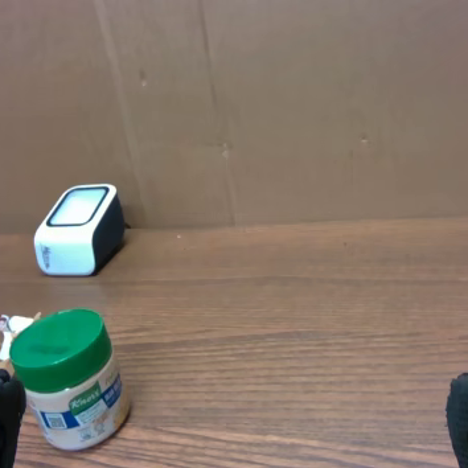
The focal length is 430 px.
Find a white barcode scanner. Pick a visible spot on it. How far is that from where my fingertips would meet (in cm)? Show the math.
Where the fingertips would meet: at (242, 393), depth ≈ 9.5 cm
White barcode scanner: at (78, 239), depth ≈ 55.5 cm
Forward = object depth − fingertip depth = 55.5 − 9.5 = 46.0 cm
Right of the fingertips ≈ -21.3 cm
Down from the fingertips ≈ -3.0 cm
Straight-line distance = √(forward² + right² + down²) = √(46.0² + (-21.3)² + (-3.0)²) = 50.8 cm
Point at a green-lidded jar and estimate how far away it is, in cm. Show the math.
Position in the image: (60, 352)
Edges: (48, 316), (94, 444)
Size in pixels = √((94 − 48)² + (444 − 316)²) = 136 px
Actual size ≈ 10.0 cm
Distance from the camera = focal length × actual size / size in pixels = 430 × 10.0 / 136 = 31.6 cm
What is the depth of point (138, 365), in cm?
39.4
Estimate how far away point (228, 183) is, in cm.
64.4
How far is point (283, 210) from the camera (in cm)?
64.4
